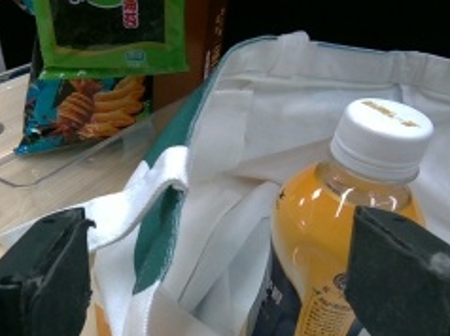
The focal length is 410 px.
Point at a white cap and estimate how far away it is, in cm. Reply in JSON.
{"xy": [382, 133], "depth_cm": 13.1}
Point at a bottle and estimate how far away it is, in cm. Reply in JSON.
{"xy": [303, 327], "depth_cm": 18.1}
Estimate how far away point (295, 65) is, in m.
0.29
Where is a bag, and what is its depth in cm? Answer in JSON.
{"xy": [212, 231], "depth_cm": 31.8}
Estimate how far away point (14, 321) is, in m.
0.06
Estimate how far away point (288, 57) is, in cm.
28.5
